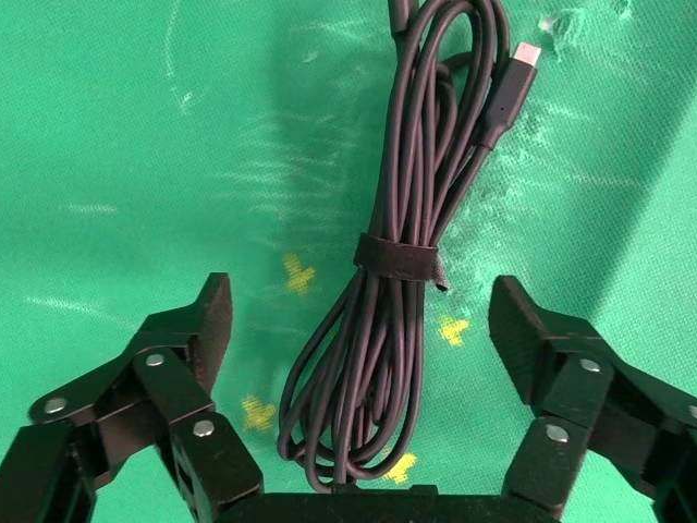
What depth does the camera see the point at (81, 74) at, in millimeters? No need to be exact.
174 mm
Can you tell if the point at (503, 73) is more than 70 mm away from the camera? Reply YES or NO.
YES
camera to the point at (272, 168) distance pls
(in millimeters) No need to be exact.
180 mm
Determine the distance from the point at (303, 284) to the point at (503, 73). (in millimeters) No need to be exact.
105 mm
